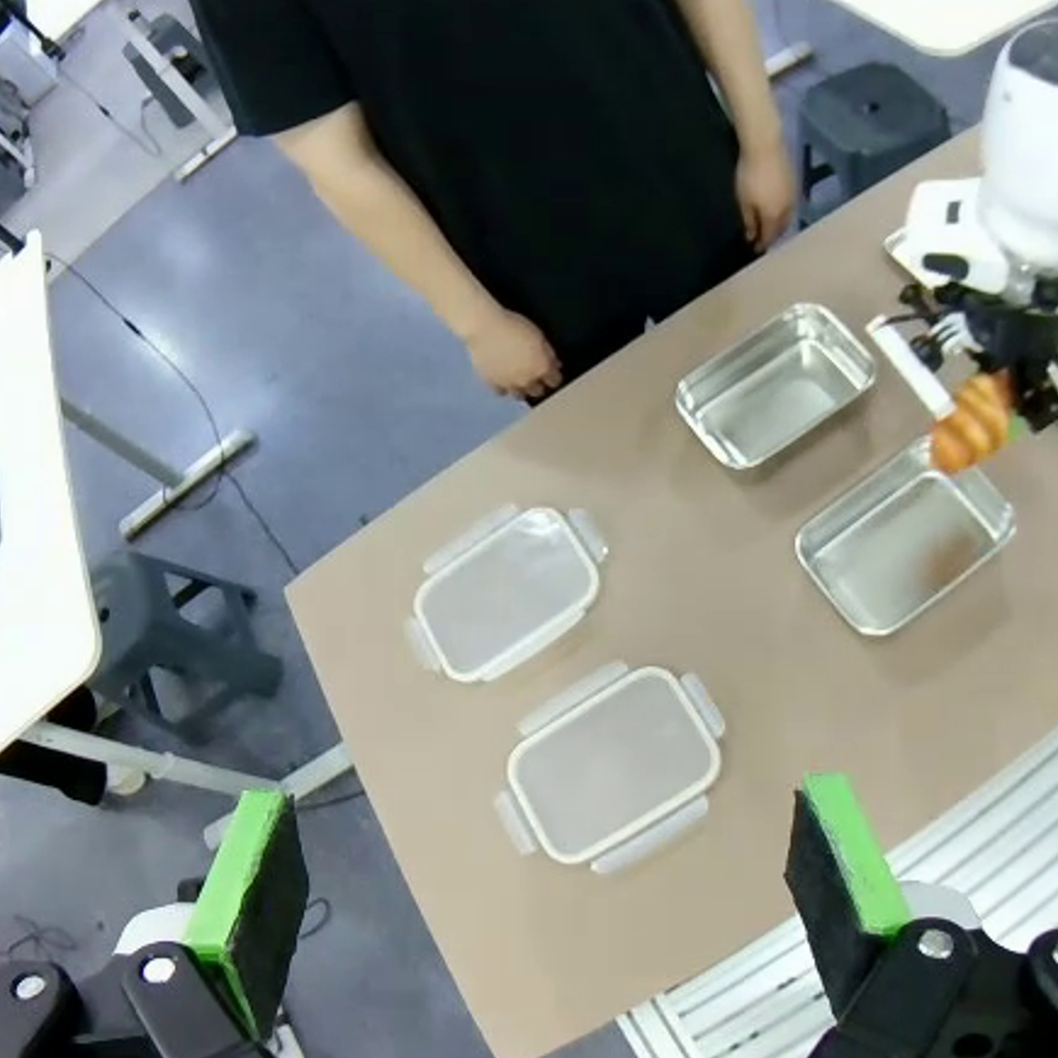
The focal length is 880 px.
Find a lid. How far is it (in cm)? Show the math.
Location: (514, 584)
Edges: (418, 650), (595, 529)
Size in pixels = √((595 − 418)² + (650 − 529)²) = 214 px
True size ≈ 22.4 cm
Distance from the camera = focal length × true size ÷ size in pixels = 880 × 22.4 ÷ 214 = 92.1 cm
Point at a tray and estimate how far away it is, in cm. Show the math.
Location: (801, 370)
Edges: (745, 341), (808, 431)
Size in pixels = √((808 − 745)² + (431 − 341)²) = 110 px
True size ≈ 11.3 cm
Distance from the camera = focal length × true size ÷ size in pixels = 880 × 11.3 ÷ 110 = 90.4 cm
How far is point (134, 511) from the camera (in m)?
2.435
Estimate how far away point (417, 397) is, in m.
2.213
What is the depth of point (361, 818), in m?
1.858
